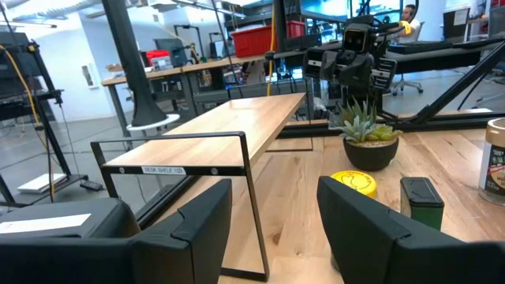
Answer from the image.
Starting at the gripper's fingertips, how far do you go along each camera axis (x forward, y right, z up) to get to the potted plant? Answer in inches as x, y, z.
14.4, 8.2, 1.3

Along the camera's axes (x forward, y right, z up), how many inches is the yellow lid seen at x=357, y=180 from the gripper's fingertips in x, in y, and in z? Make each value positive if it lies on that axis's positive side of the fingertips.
6.0, 3.8, -0.7

